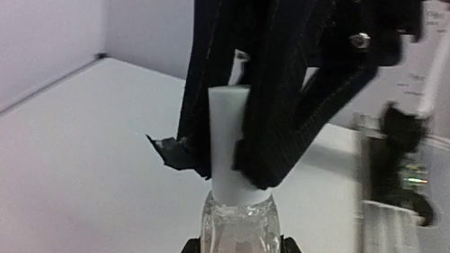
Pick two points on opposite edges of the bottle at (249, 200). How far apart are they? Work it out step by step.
True size: about 1.9 cm
Opposite edges: (206, 200), (273, 200)
Apparent size = 273 - 206 = 67 px
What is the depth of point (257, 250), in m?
0.08
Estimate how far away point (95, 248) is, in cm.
32.8
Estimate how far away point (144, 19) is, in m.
0.77
